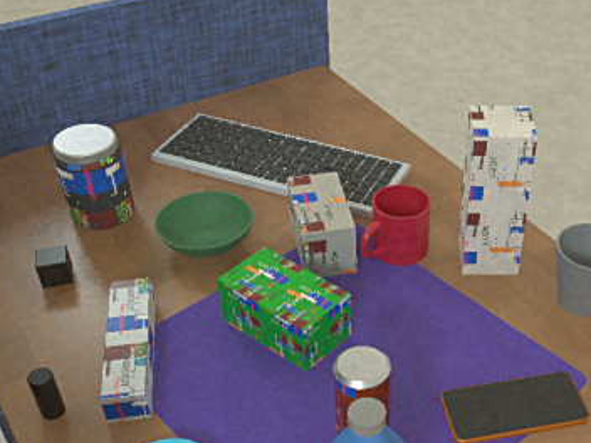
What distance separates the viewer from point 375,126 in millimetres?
1358

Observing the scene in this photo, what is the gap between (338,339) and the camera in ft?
3.183

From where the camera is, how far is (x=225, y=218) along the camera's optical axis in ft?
3.827

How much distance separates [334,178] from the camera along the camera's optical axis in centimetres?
111.7

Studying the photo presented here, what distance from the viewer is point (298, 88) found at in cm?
146.7

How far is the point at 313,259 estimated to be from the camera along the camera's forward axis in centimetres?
105.3

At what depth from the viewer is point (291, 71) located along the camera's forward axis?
1.506 m

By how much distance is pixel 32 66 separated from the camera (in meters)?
1.288

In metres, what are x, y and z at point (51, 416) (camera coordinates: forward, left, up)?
(0.916, 0.251, -0.205)

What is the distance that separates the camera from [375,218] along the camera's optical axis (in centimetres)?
106.5

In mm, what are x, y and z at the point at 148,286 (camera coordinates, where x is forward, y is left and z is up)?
(1024, 168, -77)

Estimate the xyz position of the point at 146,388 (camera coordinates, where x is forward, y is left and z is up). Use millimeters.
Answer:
(907, 153, -175)
